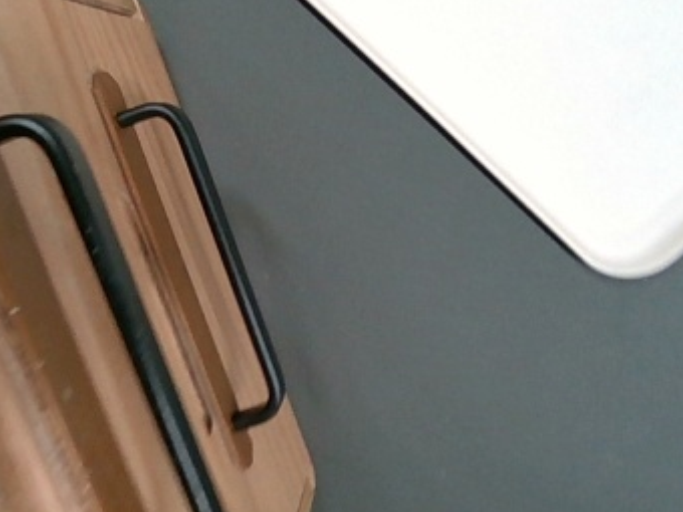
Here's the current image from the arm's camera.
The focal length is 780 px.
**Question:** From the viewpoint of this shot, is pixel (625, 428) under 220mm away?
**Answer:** no

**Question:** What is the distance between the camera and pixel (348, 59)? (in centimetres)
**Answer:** roughly 47.5cm

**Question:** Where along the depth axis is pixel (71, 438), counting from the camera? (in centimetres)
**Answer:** roughly 21.5cm

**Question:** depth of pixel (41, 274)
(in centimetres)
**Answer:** roughly 22.6cm

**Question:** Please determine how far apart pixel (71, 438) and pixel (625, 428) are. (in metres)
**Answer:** roughly 0.395m

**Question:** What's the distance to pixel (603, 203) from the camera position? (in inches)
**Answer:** roughly 19.0in

